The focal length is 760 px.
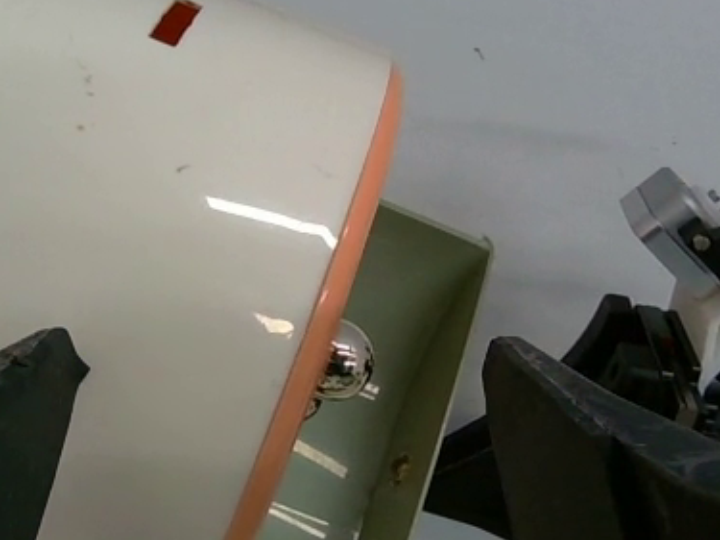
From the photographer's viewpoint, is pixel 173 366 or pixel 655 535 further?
pixel 173 366

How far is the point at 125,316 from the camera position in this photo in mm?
150

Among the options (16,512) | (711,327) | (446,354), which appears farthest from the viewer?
(446,354)

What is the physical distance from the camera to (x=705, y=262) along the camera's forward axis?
28.2 centimetres

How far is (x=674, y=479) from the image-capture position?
0.079 meters

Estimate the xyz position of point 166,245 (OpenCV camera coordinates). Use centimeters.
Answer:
(-4.1, -0.5, 15.6)

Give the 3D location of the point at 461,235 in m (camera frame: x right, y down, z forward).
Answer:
(0.047, -0.016, 0.355)

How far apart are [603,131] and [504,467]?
1.394ft

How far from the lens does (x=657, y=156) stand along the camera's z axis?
527 mm

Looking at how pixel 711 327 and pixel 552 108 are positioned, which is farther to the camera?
pixel 552 108

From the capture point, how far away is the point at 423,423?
349 millimetres

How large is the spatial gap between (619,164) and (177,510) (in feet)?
1.441

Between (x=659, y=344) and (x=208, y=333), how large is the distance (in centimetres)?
21.0

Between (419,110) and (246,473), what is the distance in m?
0.365

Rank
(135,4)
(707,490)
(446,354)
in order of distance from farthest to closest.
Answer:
(446,354)
(135,4)
(707,490)

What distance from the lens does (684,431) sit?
3.85 inches

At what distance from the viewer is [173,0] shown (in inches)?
7.40

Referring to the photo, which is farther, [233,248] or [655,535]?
[233,248]

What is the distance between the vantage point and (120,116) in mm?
163

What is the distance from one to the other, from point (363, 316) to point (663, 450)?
0.992 ft

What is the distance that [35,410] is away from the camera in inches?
5.08

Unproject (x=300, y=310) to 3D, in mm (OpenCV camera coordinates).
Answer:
(-13, 9, 159)

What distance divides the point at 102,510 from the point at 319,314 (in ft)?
0.193
